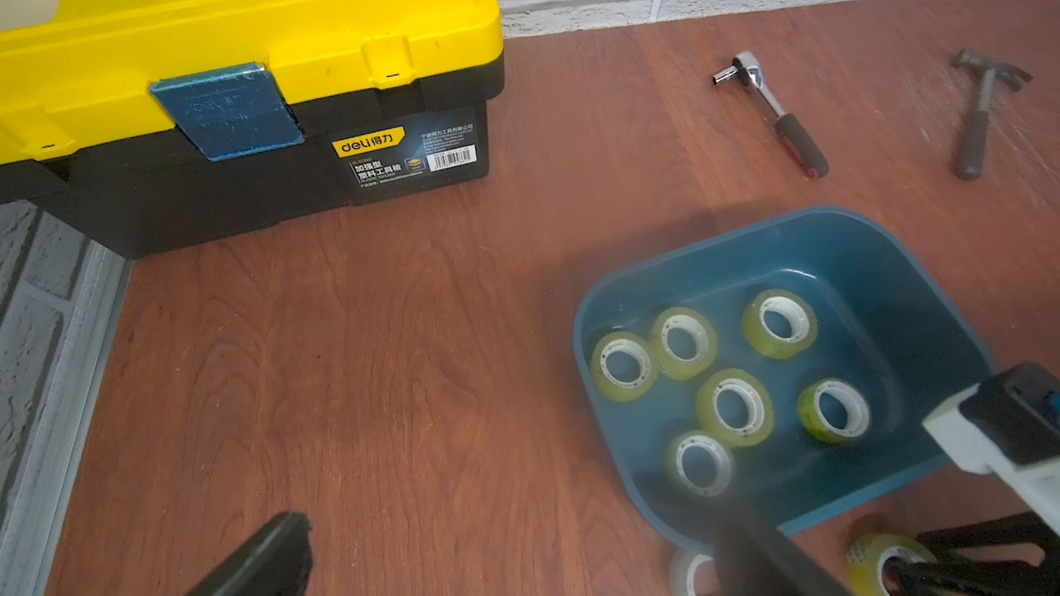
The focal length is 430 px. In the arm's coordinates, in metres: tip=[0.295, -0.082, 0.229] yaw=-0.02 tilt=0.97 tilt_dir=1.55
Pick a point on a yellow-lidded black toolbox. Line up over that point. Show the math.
Yellow-lidded black toolbox: at (193, 65)
Where the gripper would land: (521, 526)
Offset right in the picture ≈ -0.191 m
Offset up in the picture ≈ 0.224 m
Picture right, in the arm's axes = (cos(yaw), sin(yaw)) = (cos(-0.02), sin(-0.02)) = (1.000, -0.020)
Picture up, in the arm's axes = (-sin(yaw), cos(yaw)) = (0.020, 1.000)
Move = offset right × picture right + offset up × picture up = -0.191 × (1.000, -0.020) + 0.224 × (0.020, 1.000) = (-0.187, 0.228) m
New position = tip + move = (0.295, -0.082) + (-0.187, 0.228) = (0.108, 0.146) m
Length of the move = √((-0.187)² + 0.228²) = 0.295 m
Already lined up (within 0.02 m)? 0.295 ≥ 0.02, so no
